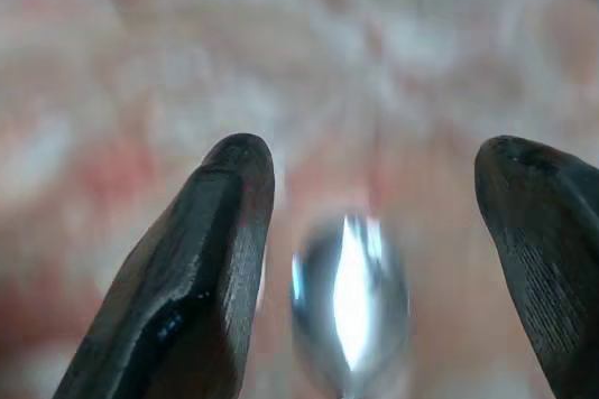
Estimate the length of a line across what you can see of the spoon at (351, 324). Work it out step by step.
Real size ≈ 3.8 cm
Edge pixels: (293, 324), (407, 324)
Size in pixels = 407 − 293 = 114 px
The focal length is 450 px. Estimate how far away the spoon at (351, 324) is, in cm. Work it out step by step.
Distance from the camera = focal length × real size / size in pixels = 450 × 3.8 / 114 = 15.0 cm
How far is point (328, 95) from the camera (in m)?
0.254
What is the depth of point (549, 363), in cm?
7.1
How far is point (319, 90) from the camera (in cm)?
25.8
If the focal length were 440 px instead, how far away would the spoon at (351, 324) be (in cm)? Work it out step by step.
Distance from the camera = focal length × real size / size in pixels = 440 × 3.8 / 114 = 14.7 cm
